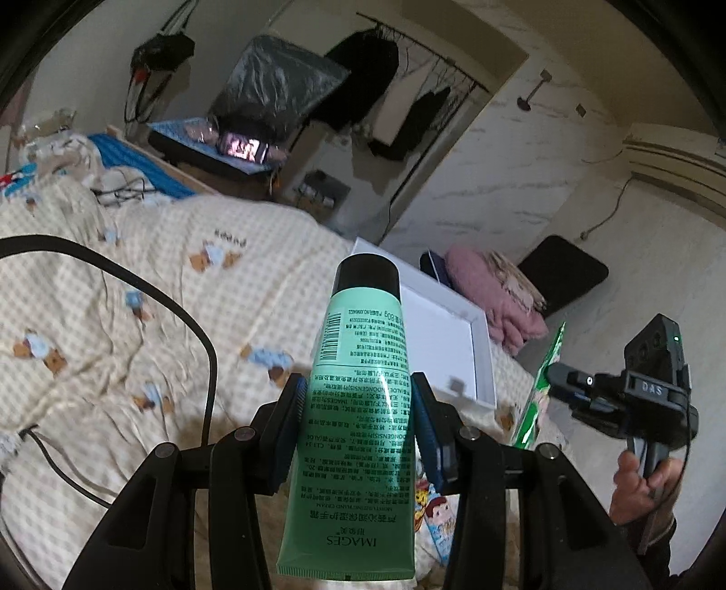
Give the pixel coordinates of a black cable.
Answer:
[200, 336]

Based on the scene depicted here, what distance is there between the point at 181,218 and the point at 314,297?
0.763ft

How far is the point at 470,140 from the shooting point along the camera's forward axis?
41.74 inches

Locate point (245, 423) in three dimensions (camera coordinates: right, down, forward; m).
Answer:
(-0.106, 0.108, 0.237)

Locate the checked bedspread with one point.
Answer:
(114, 327)

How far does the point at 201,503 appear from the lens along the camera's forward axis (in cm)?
16.1

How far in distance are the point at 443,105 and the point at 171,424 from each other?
64.62 inches

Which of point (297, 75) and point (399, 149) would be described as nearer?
point (297, 75)

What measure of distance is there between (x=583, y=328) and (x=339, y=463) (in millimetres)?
1053

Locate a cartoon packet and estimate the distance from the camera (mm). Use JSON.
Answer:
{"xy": [438, 513], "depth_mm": 245}

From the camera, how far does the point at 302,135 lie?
155.3 centimetres

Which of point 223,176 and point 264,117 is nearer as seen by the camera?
point 223,176

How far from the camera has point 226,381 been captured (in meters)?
0.27

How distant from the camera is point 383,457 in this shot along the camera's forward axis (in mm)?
86

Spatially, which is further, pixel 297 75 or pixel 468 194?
pixel 468 194

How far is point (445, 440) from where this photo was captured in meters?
0.07

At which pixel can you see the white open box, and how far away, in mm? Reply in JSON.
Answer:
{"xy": [458, 345], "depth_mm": 436}

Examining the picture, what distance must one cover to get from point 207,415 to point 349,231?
5.455ft

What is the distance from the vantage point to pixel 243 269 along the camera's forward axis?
1.093 ft

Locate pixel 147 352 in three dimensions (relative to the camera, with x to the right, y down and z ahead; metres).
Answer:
(-0.235, 0.047, 0.248)

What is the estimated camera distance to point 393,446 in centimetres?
8.8

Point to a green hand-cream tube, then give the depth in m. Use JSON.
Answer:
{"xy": [359, 404], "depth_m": 0.095}
